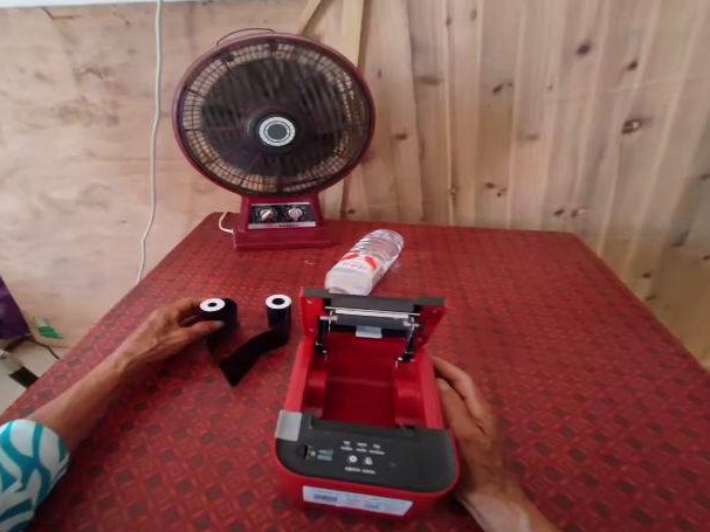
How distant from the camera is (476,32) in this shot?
0.69 m

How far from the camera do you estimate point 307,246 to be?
659mm

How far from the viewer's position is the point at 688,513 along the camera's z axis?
35.9 centimetres

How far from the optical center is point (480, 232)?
0.76m

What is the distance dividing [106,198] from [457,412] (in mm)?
1004

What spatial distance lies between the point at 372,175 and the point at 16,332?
1.45 metres

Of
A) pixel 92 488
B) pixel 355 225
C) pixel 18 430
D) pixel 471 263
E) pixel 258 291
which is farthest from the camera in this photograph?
pixel 355 225

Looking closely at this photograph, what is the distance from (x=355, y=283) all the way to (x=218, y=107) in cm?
45.8

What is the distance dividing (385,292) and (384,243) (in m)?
0.10

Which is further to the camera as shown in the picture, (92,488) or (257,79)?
(257,79)

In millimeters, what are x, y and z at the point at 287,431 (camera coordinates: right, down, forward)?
(-49, 156, 269)

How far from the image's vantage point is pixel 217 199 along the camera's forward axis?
0.91 metres

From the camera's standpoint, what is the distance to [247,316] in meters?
0.49

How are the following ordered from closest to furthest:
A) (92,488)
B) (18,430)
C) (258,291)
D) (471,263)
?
(18,430), (92,488), (258,291), (471,263)

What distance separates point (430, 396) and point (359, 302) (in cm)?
11.2

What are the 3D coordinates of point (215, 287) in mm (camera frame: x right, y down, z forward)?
(-212, 44, 544)

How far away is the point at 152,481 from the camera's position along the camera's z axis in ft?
1.00

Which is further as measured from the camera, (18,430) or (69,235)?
(69,235)

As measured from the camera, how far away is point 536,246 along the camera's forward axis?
730mm

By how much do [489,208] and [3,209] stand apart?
126.2cm

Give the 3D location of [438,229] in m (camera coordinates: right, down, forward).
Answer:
(0.156, -0.093, 0.764)

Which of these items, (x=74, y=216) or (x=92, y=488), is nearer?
(x=92, y=488)

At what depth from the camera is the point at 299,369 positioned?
0.33 metres
